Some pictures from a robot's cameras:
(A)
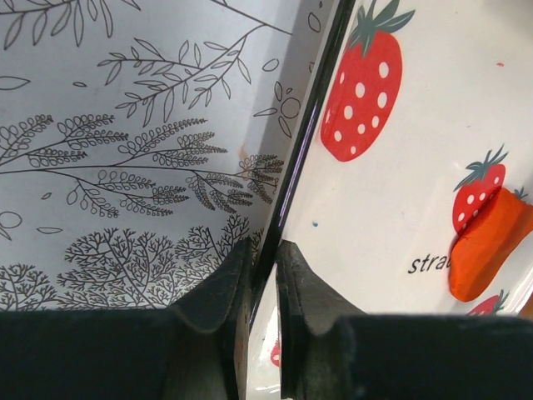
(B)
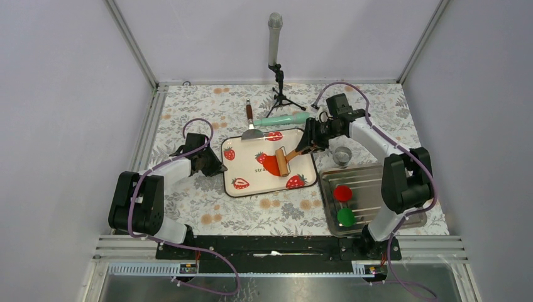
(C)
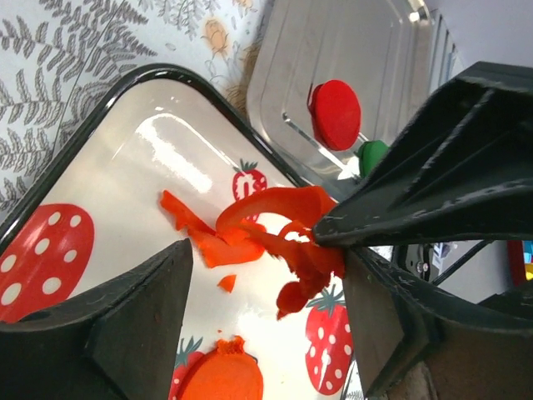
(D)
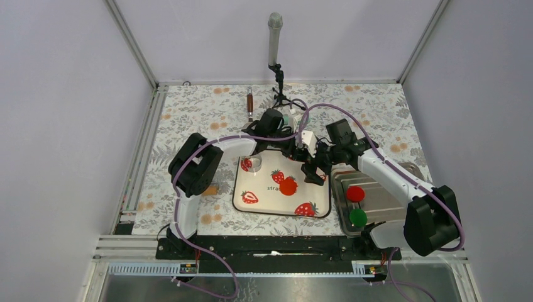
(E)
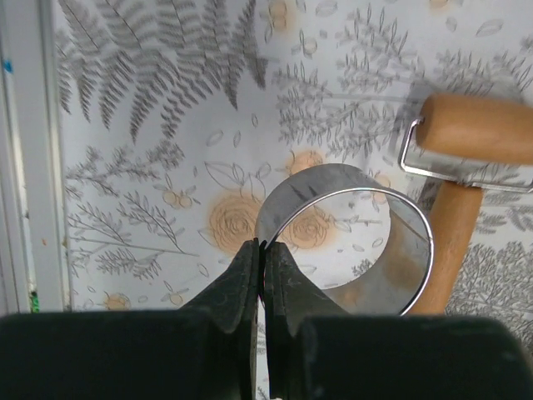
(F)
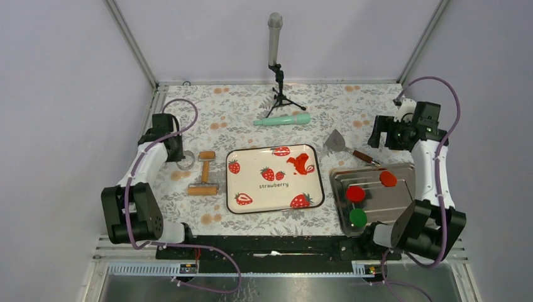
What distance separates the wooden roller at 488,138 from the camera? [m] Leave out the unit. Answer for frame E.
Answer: 0.162
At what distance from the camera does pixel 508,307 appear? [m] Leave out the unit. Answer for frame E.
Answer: 0.221
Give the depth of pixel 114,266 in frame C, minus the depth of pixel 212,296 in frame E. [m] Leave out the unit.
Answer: 0.097
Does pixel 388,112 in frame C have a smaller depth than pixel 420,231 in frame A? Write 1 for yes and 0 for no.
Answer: 0
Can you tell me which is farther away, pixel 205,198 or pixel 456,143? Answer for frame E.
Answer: pixel 205,198
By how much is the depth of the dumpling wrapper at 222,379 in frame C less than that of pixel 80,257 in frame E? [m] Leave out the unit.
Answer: 0.037
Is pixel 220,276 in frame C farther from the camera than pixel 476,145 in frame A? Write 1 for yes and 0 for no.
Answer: 1
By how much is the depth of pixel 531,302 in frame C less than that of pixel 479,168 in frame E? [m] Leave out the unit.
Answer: 0.031
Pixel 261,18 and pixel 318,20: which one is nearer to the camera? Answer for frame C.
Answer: pixel 261,18
